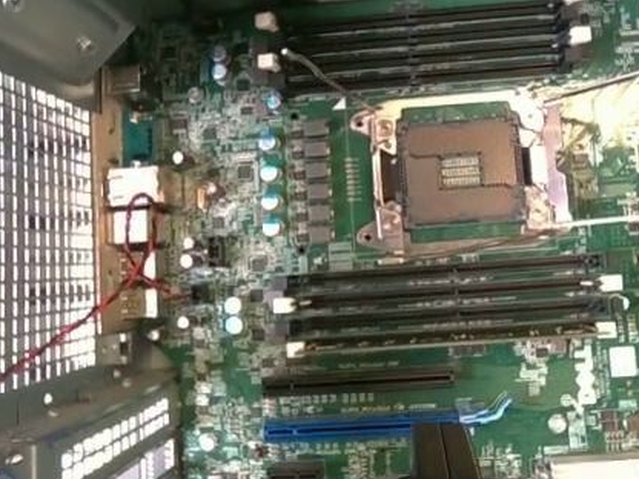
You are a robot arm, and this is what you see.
What's the z-distance of the socket located at x=463, y=158 from the camera?
a. 14 centimeters
b. 28 centimeters

b

I need to know: is the spot at x=178, y=447 nearer the camera than the spot at x=34, y=370 is?
a. No
b. Yes

a

Checking: how far is the spot at x=324, y=347 from my camera right now?
a. 44 centimeters
b. 29 centimeters

b

Camera distance of the spot at x=217, y=39?
a. 16 centimeters
b. 31 centimeters

b

camera to the spot at x=119, y=103 longer than camera to the spot at x=28, y=367?
a. Yes
b. No

a

Is the spot at x=492, y=249 less than 70 centimeters from the camera?
a. Yes
b. No

a

